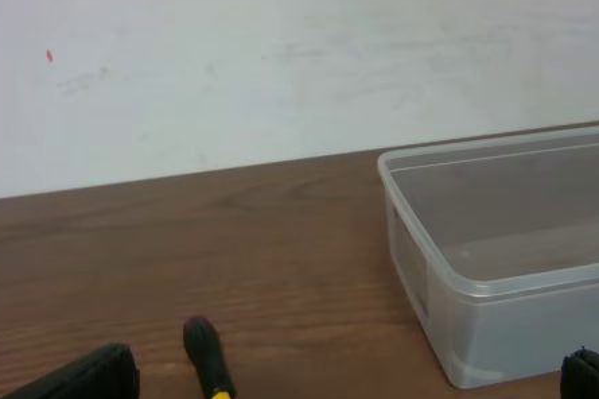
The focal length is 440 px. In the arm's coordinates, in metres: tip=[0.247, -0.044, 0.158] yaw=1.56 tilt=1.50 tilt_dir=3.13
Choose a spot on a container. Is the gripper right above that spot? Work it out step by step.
Container: pixel (584, 236)
Going straight down, the gripper lands: below the image
Error right in the image ~ 0.220 m
Error up in the image ~ 0.287 m
Image right, in the arm's axes = (cos(yaw), sin(yaw)) = (cos(1.56), sin(1.56)) = (0.011, 1.000)
Image up, in the arm's axes = (-sin(yaw), cos(yaw)) = (-1.000, 0.011)
Move = error right * image right + error up * image up = 0.220 * (0.011, 1.000) + 0.287 * (-1.000, 0.011) = (-0.285, 0.223) m
Target = tip + move = (0.247, -0.044) + (-0.285, 0.223) = (-0.038, 0.179) m
Length of the move = sqrt((-0.285)**2 + 0.223**2) = 0.362 m
Lined up (within 0.02 m)? 0.362 >= 0.02, so no
